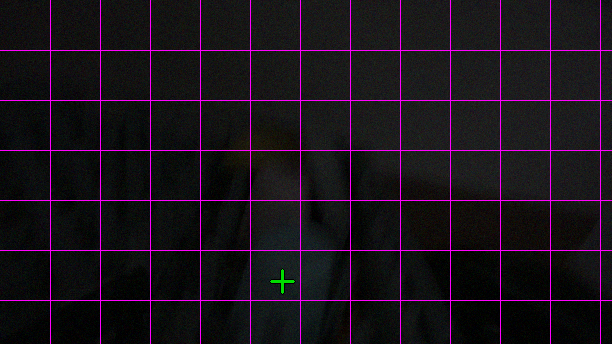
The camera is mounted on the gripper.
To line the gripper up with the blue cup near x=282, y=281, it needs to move 1.5 cm left.
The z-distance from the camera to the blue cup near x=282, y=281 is 20.5 cm.
